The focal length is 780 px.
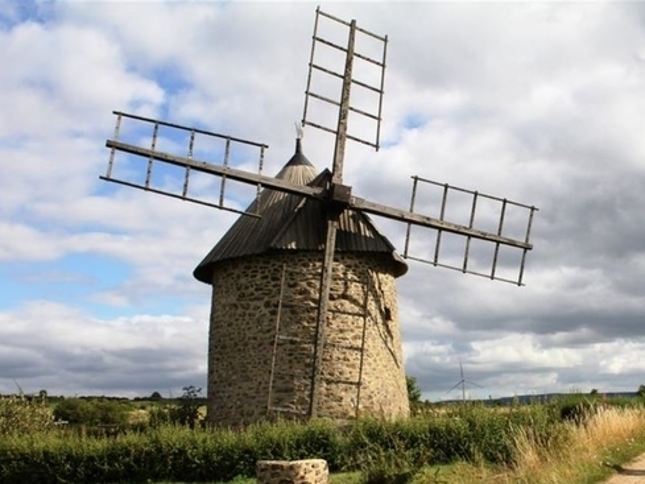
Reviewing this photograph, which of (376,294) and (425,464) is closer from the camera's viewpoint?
(425,464)

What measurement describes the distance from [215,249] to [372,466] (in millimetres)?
7683

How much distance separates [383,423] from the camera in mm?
14496

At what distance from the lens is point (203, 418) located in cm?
1899

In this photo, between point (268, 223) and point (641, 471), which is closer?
point (641, 471)

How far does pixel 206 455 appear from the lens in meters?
14.0

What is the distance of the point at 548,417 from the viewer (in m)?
15.7

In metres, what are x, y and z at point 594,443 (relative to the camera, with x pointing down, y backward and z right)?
(3.77, -14.71, 5.07)

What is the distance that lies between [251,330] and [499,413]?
5520mm

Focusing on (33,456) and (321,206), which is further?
(321,206)

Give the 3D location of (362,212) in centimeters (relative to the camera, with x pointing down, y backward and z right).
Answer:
(-67, -1815, 92)

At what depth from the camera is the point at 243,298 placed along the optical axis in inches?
686

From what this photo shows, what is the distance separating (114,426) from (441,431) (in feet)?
26.0

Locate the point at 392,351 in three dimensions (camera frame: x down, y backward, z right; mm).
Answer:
(2566, -18351, 1636)

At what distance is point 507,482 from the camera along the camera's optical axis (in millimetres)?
10751

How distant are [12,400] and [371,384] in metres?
8.17

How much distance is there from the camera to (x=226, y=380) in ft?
57.8

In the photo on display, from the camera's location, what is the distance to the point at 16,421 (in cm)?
1710

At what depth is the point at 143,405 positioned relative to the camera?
136 feet

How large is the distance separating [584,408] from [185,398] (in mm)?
9769

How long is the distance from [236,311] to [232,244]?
62.6 inches
